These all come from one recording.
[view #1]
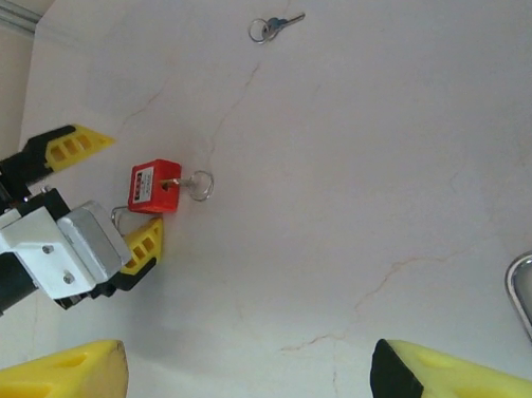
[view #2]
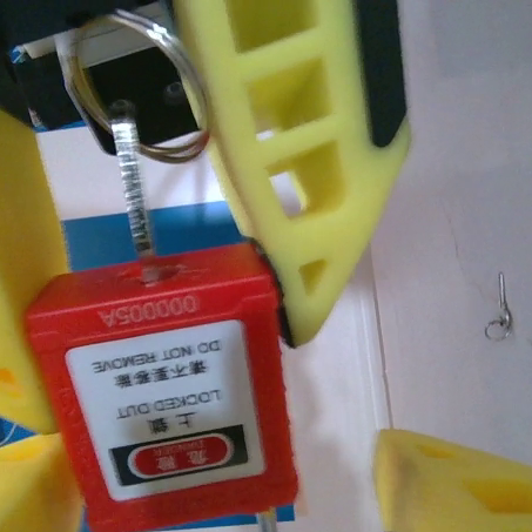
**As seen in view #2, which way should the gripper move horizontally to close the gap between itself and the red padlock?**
left

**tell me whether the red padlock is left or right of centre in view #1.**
left

